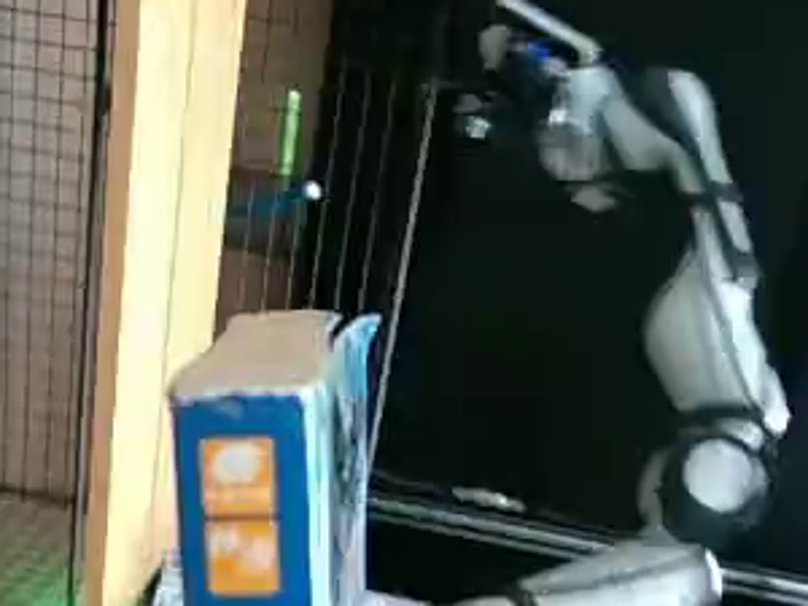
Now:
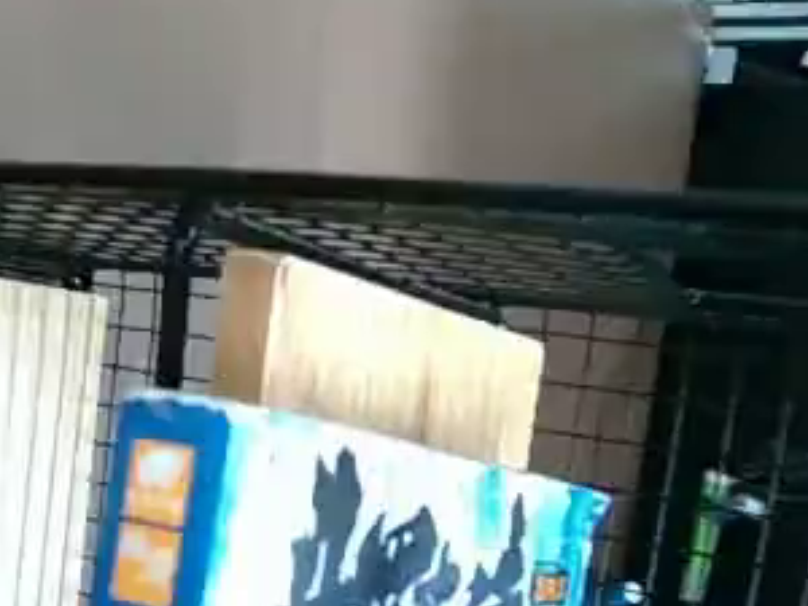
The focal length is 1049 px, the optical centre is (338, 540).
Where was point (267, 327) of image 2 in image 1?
out of view
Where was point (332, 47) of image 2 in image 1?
out of view
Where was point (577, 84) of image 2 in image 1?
out of view
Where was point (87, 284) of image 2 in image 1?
out of view
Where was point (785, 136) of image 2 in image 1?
out of view
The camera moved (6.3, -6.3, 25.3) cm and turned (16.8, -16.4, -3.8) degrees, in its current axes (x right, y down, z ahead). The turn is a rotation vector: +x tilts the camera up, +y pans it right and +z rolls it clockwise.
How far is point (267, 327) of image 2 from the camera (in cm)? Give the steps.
Match in image 1: out of view, so can't triangulate
Depth ≈ 14.8 cm
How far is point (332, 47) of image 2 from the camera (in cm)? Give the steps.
Match in image 1: out of view, so can't triangulate
Depth ≈ 46.1 cm
